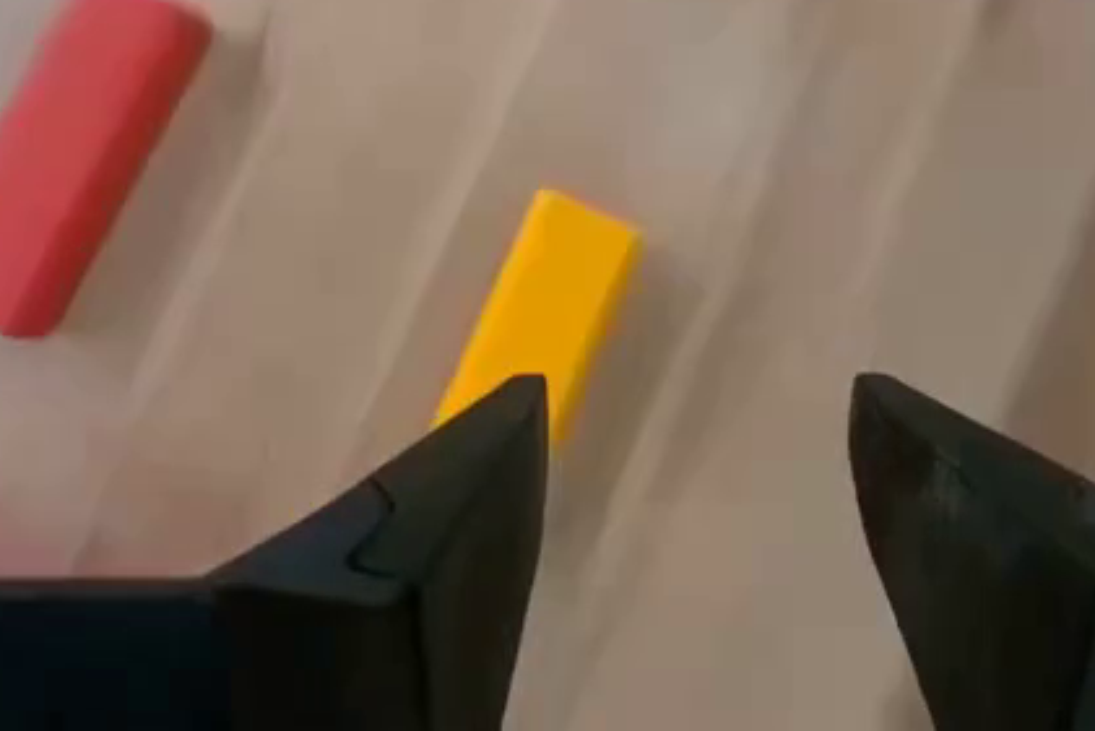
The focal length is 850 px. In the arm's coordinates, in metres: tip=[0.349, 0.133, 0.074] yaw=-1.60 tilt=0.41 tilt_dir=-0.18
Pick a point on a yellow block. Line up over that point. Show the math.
Yellow block: at (550, 316)
Where the gripper would land: (656, 374)
Error right in the picture ≈ -0.023 m
Error up in the picture ≈ 0.013 m
Picture right, in the arm's axes = (cos(yaw), sin(yaw)) = (cos(-1.60), sin(-1.60)) = (-0.029, -1.000)
Picture up, in the arm's axes = (-sin(yaw), cos(yaw)) = (1.000, -0.029)
Move = error right · picture right + error up · picture up = -0.023 · (-0.029, -1.000) + 0.013 · (1.000, -0.029) = (0.014, 0.023) m
Target = tip + move = (0.349, 0.133) + (0.014, 0.023) = (0.363, 0.156) m
Length of the move = √(0.014² + 0.023²) = 0.027 m
Lined up to begin with (within 0.02 m)? 0.027 ≥ 0.02, so no
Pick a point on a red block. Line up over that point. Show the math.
Red block: at (61, 146)
Where the gripper would land: (656, 374)
Error right in the picture ≈ -0.119 m
Error up in the picture ≈ 0.047 m
Picture right, in the arm's axes = (cos(yaw), sin(yaw)) = (cos(-1.60), sin(-1.60)) = (-0.029, -1.000)
Picture up, in the arm's axes = (-sin(yaw), cos(yaw)) = (1.000, -0.029)
Move = error right · picture right + error up · picture up = -0.119 · (-0.029, -1.000) + 0.047 · (1.000, -0.029) = (0.050, 0.118) m
Target = tip + move = (0.349, 0.133) + (0.050, 0.118) = (0.399, 0.251) m
Length of the move = √(0.050² + 0.118²) = 0.128 m
Lined up to begin with (within 0.02 m)? 0.128 ≥ 0.02, so no
